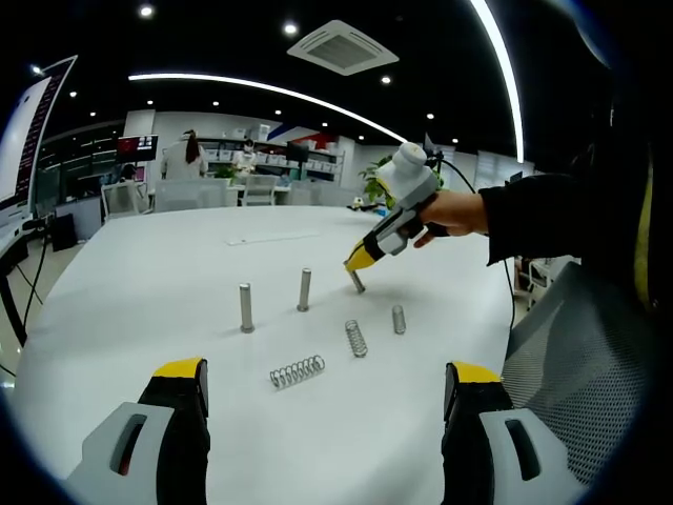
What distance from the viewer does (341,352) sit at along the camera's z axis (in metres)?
0.227

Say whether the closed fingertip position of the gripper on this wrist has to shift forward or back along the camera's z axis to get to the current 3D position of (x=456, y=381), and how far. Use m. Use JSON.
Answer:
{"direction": "back", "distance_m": 0.041}

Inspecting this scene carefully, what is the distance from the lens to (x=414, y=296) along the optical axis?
379 millimetres

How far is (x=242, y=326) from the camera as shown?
9.14 inches

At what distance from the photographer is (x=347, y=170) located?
22.199 ft

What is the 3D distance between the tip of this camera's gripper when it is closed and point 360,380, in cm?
9.8

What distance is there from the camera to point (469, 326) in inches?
11.60

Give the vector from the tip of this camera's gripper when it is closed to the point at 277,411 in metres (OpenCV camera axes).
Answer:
(-0.047, 0.064, 0.031)

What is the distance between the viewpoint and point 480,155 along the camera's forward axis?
430.9 cm

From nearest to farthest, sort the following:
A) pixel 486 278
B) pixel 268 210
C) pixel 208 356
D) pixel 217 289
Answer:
pixel 208 356, pixel 217 289, pixel 486 278, pixel 268 210

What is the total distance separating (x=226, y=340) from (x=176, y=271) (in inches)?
8.46

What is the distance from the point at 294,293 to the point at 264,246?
0.235 meters

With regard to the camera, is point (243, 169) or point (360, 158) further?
point (360, 158)

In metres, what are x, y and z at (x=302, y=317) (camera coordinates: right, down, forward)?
(-0.038, 0.073, 0.281)

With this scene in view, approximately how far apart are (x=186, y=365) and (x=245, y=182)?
3.462 m

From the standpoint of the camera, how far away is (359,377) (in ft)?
0.643

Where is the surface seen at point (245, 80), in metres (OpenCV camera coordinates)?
(-1.452, -3.049, 2.630)

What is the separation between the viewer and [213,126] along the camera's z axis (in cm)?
434.7

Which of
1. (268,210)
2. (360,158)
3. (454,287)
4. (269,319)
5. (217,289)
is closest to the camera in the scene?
(269,319)

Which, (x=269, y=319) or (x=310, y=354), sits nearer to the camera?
(x=310, y=354)

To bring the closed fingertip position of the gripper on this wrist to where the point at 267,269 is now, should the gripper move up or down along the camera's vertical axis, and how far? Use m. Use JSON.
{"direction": "up", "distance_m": 0.042}

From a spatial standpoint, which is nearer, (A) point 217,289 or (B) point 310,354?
(B) point 310,354

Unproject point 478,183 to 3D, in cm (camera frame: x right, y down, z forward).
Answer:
(372.8, -195.1, 447.9)

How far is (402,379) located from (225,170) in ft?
12.253

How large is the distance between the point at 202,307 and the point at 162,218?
72.6cm

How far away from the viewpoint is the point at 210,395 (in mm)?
144

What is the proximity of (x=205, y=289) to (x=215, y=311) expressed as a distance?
0.064 meters
